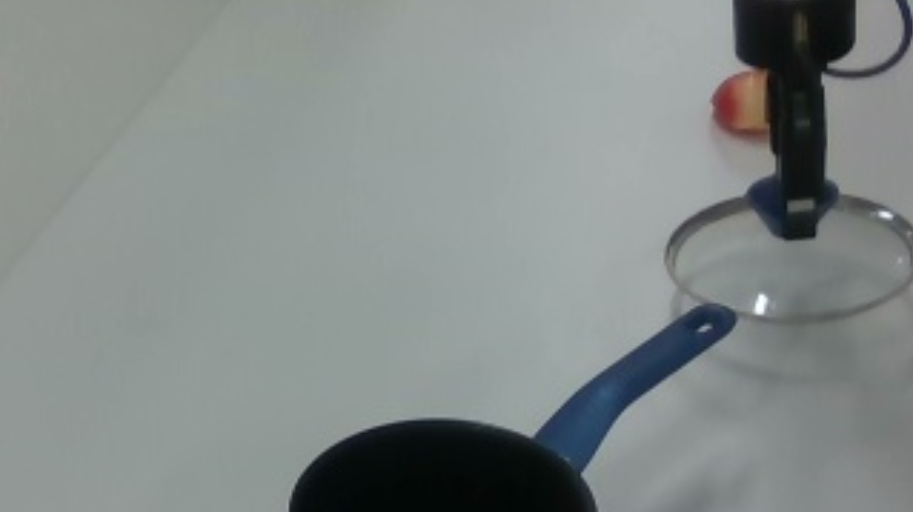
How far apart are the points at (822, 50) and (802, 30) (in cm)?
2.1
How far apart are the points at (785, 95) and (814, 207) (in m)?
0.083
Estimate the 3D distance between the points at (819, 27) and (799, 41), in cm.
1.4
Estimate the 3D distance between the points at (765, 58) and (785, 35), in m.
0.021
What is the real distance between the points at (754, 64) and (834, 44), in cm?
5.0
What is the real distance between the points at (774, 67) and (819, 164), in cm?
6.9
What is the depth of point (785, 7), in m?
1.101
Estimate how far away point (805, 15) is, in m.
1.101
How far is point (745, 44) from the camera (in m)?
1.133
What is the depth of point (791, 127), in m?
1.110
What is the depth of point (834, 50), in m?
1.113
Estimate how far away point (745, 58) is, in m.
1.139
